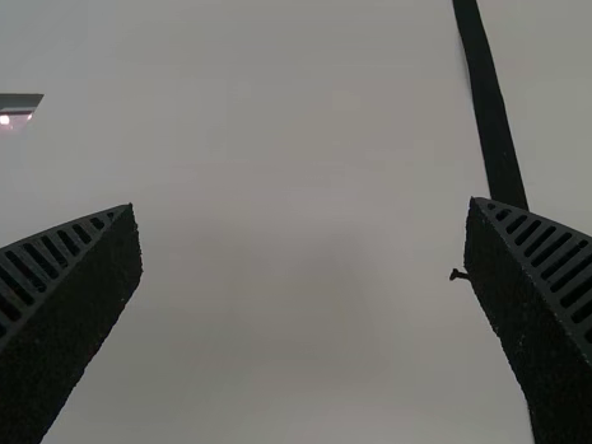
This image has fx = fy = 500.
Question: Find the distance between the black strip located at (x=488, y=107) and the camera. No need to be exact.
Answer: 40 cm

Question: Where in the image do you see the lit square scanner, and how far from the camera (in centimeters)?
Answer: no lit square scanner visible

